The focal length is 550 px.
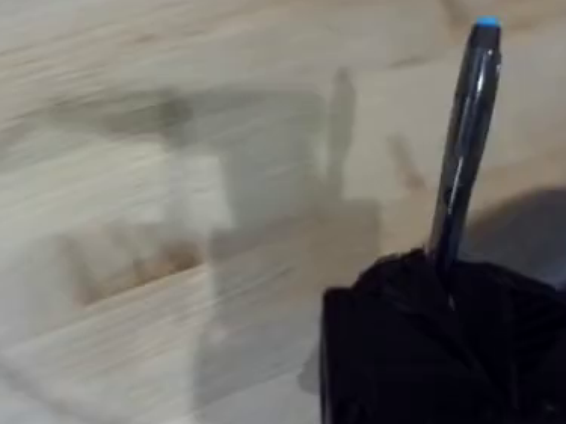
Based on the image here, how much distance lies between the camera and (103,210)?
0.35 m

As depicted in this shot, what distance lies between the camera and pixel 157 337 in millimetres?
360

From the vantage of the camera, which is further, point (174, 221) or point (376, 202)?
point (376, 202)

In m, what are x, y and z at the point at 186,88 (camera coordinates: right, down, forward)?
(-0.061, -0.079, 0.356)

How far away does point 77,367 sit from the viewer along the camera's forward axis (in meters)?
0.35

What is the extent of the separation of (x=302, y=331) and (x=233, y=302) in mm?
53

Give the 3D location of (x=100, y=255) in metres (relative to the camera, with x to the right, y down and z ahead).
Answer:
(-0.114, 0.028, 0.350)

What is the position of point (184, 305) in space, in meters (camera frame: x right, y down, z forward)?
(-0.064, 0.061, 0.362)

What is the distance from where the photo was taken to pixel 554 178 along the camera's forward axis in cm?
41.1

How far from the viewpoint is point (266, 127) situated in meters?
0.37

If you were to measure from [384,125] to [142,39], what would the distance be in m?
0.17

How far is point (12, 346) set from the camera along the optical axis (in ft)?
1.12

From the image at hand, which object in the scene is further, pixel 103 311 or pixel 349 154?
pixel 349 154

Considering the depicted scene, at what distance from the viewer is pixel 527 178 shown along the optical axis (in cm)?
40.7

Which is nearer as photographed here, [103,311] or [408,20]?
[103,311]

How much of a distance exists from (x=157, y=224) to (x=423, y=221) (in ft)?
0.61

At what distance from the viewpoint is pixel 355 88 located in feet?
1.24

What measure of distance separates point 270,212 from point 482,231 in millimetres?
156

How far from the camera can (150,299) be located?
358mm

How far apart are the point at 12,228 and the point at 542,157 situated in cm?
36.9

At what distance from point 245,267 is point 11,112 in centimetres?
17.0
